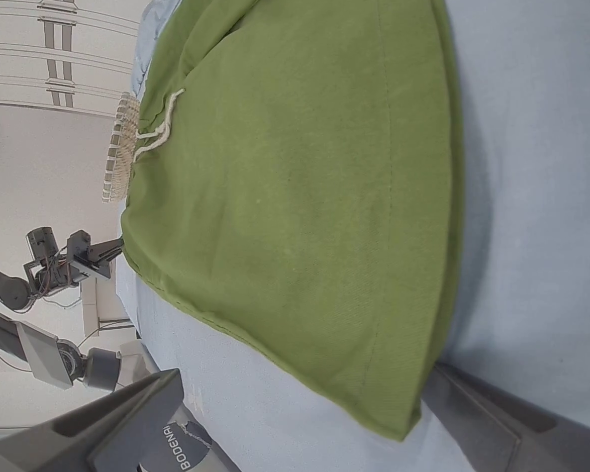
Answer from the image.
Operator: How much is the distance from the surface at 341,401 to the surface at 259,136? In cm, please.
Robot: ~13.1 cm
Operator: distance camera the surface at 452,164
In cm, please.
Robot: ~6.8 cm
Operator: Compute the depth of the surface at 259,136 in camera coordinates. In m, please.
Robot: ~0.137 m
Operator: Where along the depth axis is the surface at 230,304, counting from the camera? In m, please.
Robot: ~0.146 m
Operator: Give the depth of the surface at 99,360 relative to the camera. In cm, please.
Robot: ~38.6 cm
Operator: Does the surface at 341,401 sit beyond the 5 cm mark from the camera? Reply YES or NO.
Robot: YES
